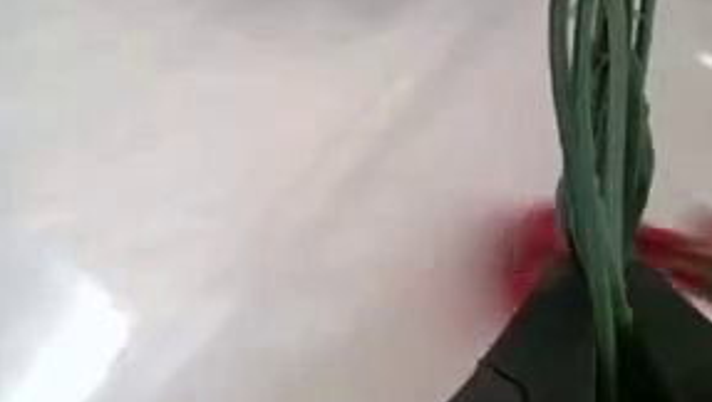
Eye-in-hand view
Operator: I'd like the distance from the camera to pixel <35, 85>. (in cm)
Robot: About 27.5 centimetres
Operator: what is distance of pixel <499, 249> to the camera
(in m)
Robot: About 0.389 metres
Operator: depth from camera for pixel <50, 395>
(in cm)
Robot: About 26.7 centimetres
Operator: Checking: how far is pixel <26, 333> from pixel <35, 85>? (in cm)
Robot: About 7.6 centimetres
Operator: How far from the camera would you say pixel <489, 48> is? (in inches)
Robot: About 15.9 inches
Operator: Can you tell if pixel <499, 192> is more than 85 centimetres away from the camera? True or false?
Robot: False
